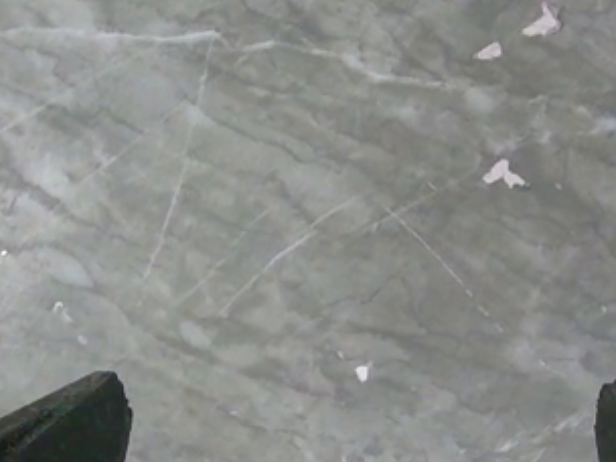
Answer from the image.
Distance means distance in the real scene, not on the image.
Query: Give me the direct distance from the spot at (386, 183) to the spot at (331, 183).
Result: 0.015 m
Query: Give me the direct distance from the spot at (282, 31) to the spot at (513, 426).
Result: 0.128 m
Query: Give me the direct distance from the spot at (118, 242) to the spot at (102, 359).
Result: 0.034 m
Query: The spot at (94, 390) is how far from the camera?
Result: 0.135 m
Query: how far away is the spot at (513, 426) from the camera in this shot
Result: 0.224 m
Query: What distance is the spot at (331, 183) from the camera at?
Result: 0.220 m
